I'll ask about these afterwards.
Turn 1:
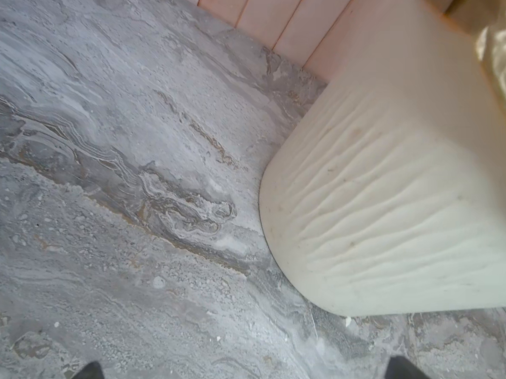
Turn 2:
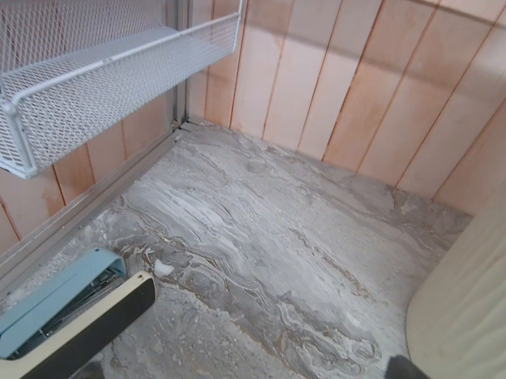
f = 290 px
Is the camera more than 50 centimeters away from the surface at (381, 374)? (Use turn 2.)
no
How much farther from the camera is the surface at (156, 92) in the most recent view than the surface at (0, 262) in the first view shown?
6.6 centimeters
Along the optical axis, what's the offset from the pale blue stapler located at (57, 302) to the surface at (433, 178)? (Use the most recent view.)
28.7 centimeters
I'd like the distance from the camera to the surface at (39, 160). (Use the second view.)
16.7 centimeters
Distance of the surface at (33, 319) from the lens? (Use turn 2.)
20.0 centimeters
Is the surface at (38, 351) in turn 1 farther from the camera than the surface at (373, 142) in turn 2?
no
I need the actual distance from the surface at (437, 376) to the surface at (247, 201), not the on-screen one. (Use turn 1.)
31.6 centimeters
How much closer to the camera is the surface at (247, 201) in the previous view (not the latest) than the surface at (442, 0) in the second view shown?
6.5 centimeters
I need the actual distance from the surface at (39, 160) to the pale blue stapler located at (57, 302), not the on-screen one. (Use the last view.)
11.0 centimeters
